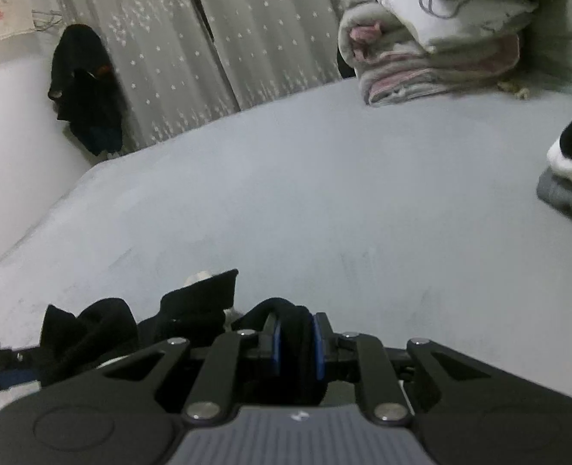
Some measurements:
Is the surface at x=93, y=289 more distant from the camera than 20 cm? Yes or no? yes
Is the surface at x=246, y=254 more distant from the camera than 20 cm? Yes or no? yes
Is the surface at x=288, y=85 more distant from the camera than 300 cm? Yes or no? no
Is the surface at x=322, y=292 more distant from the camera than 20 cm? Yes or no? yes
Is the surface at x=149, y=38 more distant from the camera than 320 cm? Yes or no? no
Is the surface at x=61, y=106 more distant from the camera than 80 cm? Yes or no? yes
